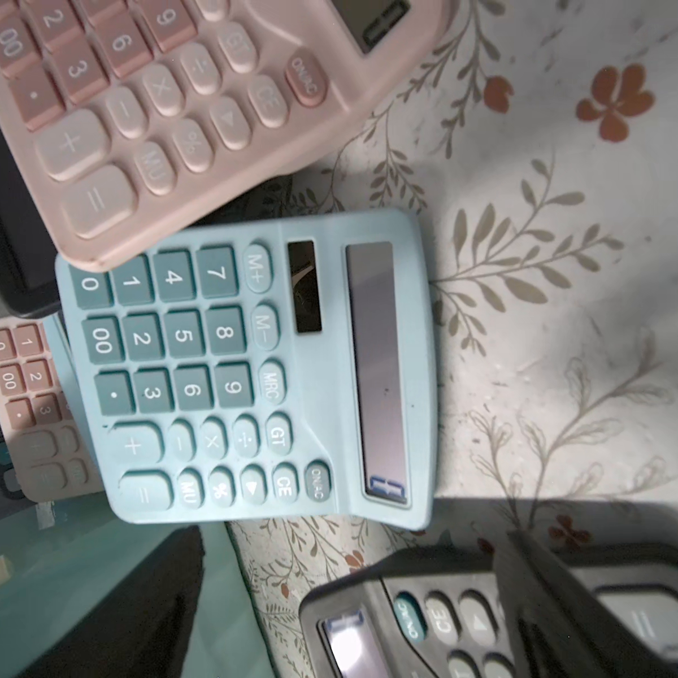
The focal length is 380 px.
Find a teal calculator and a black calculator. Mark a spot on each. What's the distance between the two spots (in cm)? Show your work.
Teal calculator: at (254, 361), depth: about 15.4 cm
Black calculator: at (416, 617), depth: about 14.6 cm
Difference across the image: about 11.2 cm
Depth difference = 15.4 - 14.6 = 0.8 cm
Distance = sqrt(difference across the image^2 + depth difference^2) = sqrt(11.2^2 + 0.8^2) = 11.2 cm
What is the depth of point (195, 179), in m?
0.125
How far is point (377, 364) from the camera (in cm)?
14.8
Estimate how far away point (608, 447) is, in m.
0.123
